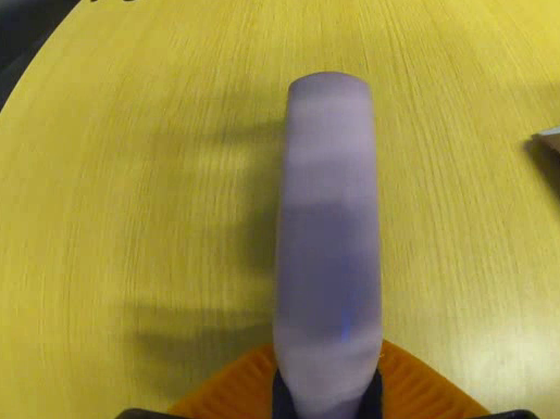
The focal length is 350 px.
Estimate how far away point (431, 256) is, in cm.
19.3
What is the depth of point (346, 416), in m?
0.092
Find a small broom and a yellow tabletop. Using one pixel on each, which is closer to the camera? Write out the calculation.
Small broom: pixel (327, 220), depth ≈ 11.8 cm
Yellow tabletop: pixel (140, 199), depth ≈ 21.9 cm
Compare the depths: 11.8 < 21.9
Closer to the camera: small broom
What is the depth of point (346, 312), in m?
0.105
